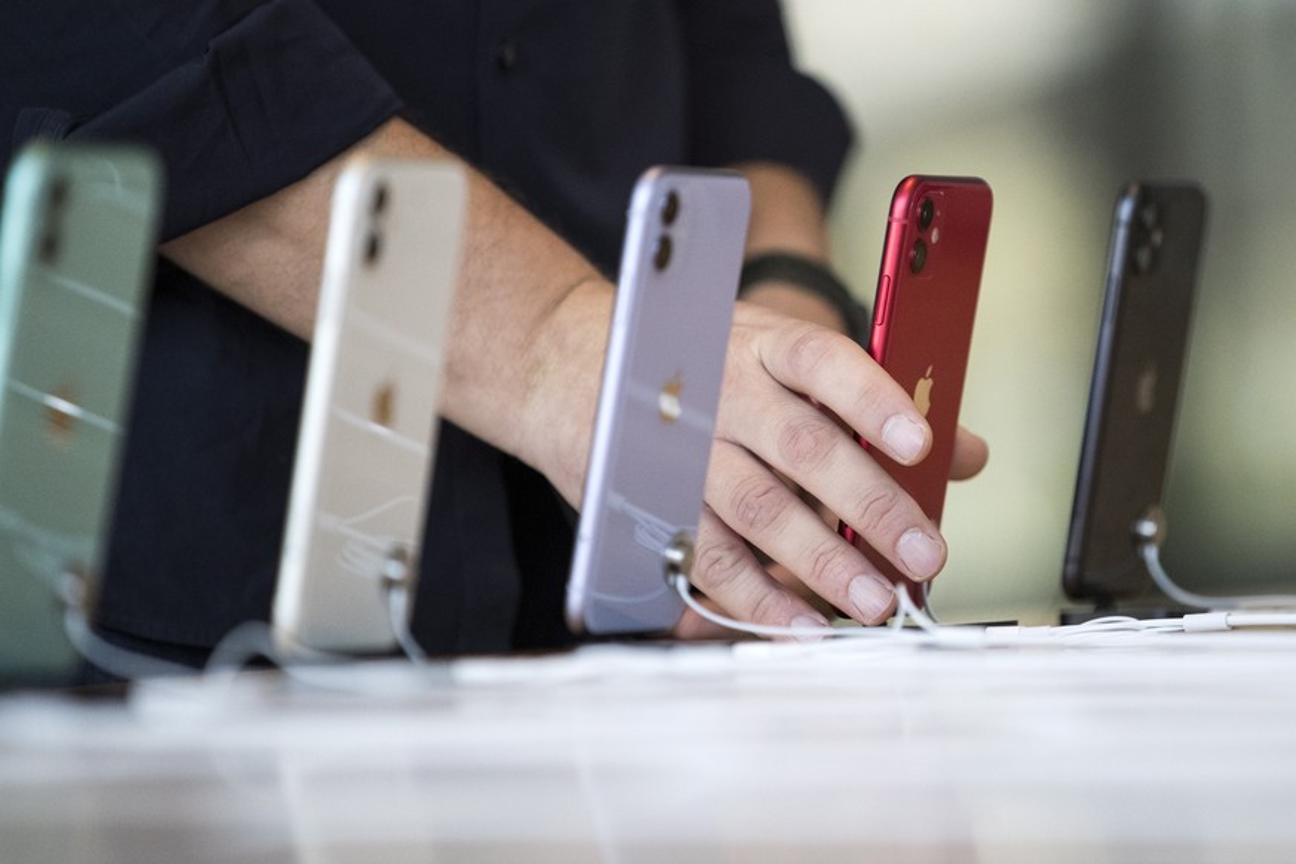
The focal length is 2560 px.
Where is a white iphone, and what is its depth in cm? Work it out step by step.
Location: (371, 404)
Endpoints: (331, 649), (407, 164)
Size in pixels = sqrt((407 - 331)^2 + (649 - 164)^2) = 491 px
Real size ≈ 14.6 cm
Distance from the camera = focal length * real size / size in pixels = 2560 * 14.6 / 491 = 76.1 cm
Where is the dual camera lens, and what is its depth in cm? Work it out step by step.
Location: (54, 220)
Endpoints: (46, 263), (61, 177)
Size in pixels = sqrt((61 - 46)^2 + (263 - 177)^2) = 87 px
Real size ≈ 2.5 cm
Distance from the camera = focal length * real size / size in pixels = 2560 * 2.5 / 87 = 73.6 cm
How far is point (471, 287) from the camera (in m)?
0.942
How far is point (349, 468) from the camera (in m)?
0.756
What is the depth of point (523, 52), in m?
1.090
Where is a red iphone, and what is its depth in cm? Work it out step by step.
Location: (927, 324)
Endpoints: (915, 600), (941, 178)
Size in pixels = sqrt((941 - 915)^2 + (600 - 178)^2) = 423 px
Real size ≈ 15.0 cm
Distance from the camera = focal length * real size / size in pixels = 2560 * 15.0 / 423 = 90.8 cm
